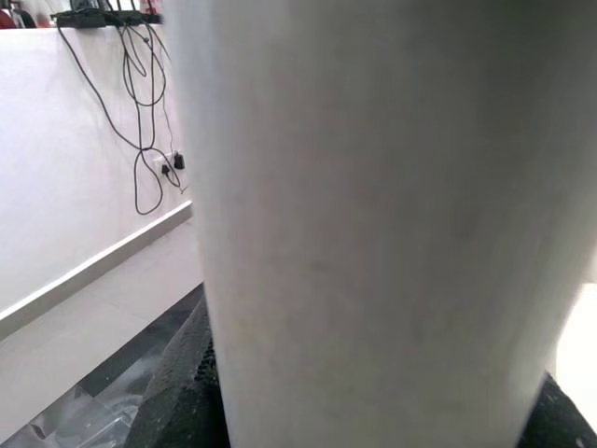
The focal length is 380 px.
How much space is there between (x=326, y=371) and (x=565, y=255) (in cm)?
3.6

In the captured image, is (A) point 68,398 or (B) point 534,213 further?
(A) point 68,398

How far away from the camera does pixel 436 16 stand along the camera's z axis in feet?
0.12

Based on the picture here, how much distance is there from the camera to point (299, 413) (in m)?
0.06

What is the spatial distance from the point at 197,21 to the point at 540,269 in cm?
5.2

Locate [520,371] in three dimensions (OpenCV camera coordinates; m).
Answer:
(0.033, 0.023, 0.056)

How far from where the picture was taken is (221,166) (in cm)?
5.0

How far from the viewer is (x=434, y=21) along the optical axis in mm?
38

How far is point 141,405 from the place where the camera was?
0.206 ft

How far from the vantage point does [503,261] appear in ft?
0.15

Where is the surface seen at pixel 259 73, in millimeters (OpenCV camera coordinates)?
(-4, -17, 43)

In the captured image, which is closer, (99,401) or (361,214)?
(361,214)

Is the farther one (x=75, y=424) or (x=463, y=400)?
(x=75, y=424)

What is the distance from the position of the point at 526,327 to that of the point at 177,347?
5.8 cm

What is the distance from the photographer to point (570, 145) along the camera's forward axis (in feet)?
0.14

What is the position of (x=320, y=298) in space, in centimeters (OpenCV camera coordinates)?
(0.3, 1.1, 5.1)

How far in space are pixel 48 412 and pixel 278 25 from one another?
0.694 feet

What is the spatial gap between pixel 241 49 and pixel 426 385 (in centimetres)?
5.1

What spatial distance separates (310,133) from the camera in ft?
0.14

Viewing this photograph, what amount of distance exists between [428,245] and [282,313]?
0.073 ft

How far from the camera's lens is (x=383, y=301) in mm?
50
